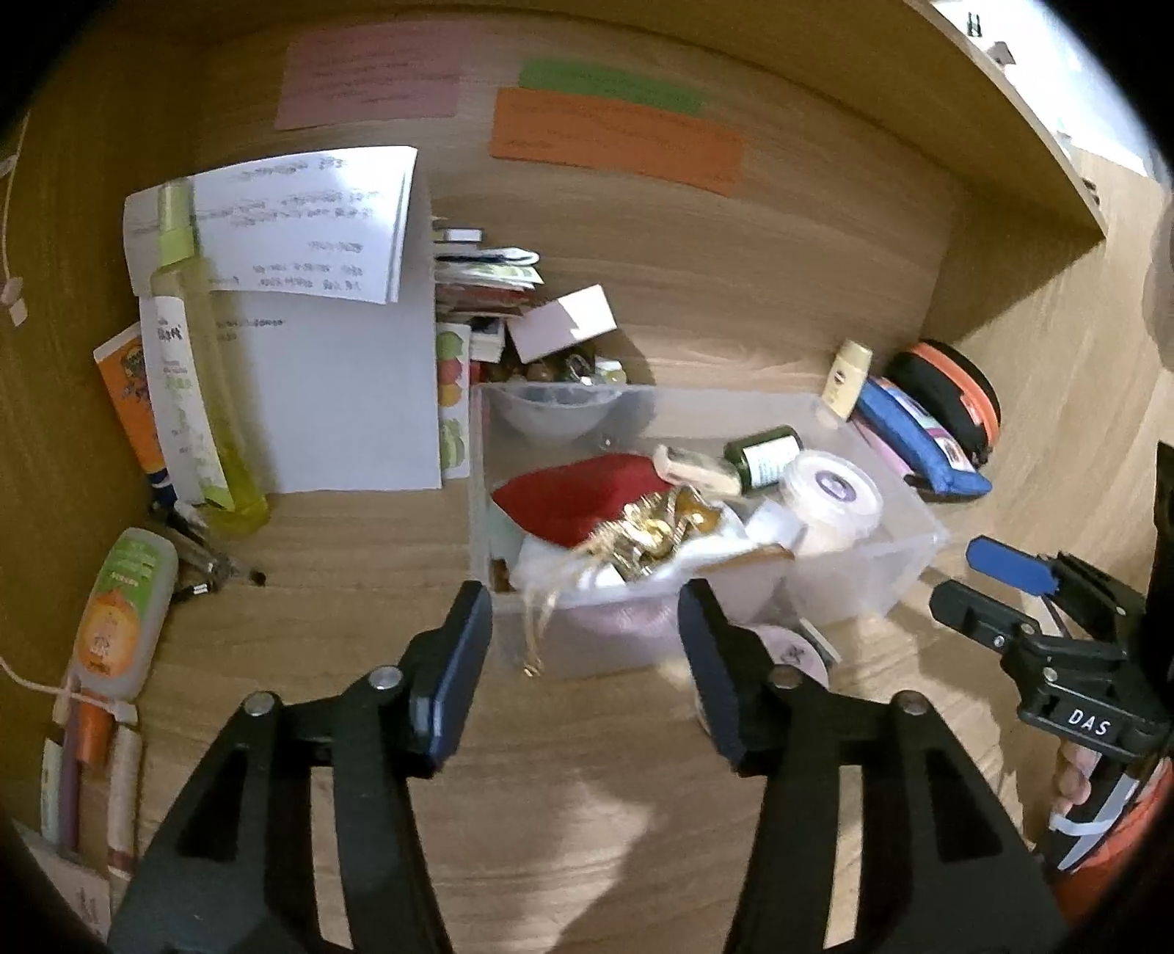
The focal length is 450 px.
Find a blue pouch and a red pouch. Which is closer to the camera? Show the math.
Blue pouch: pixel (943, 472), depth ≈ 32.1 cm
Red pouch: pixel (556, 505), depth ≈ 18.7 cm
Depths: 18.7 < 32.1
Closer: red pouch
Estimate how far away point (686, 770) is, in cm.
16.7
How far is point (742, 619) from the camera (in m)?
0.20
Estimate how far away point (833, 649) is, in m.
0.23
